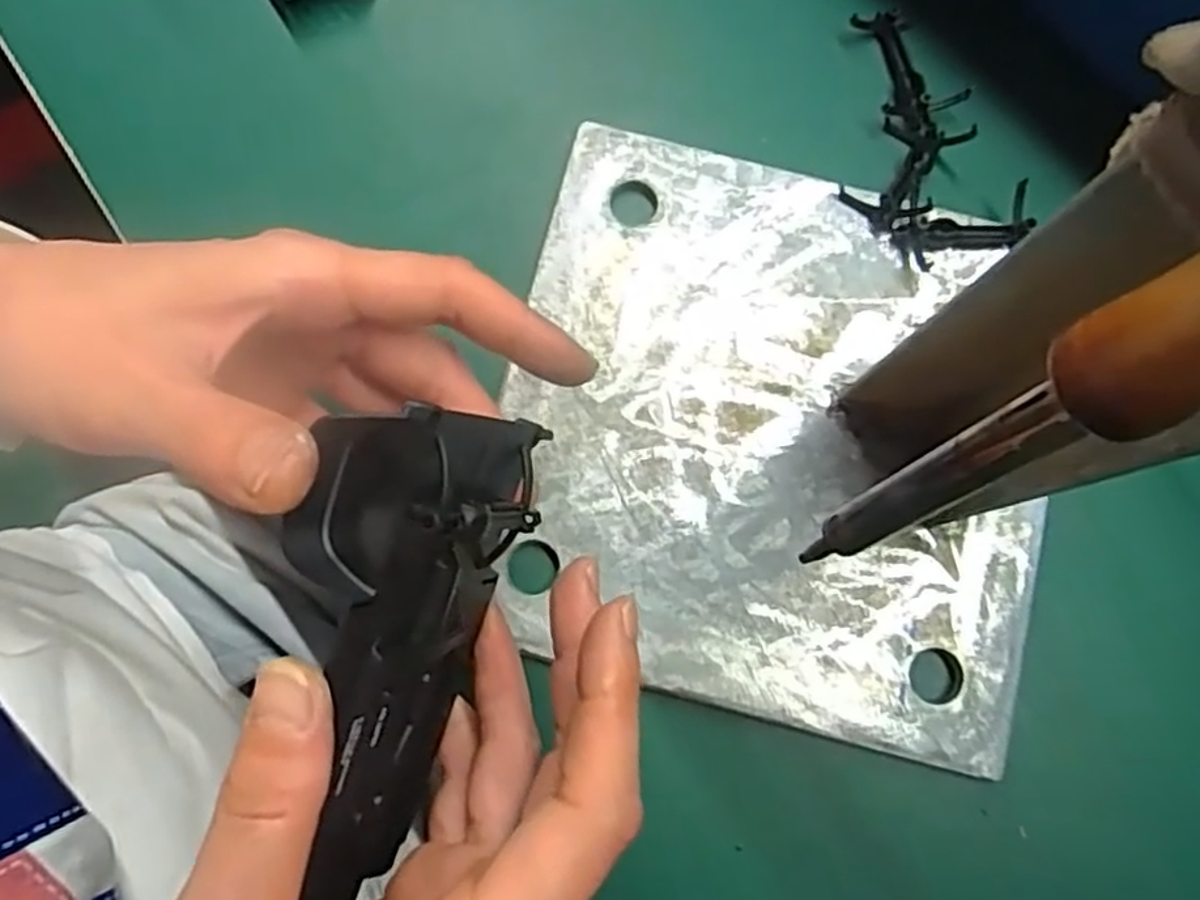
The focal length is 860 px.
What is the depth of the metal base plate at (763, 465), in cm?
30.5
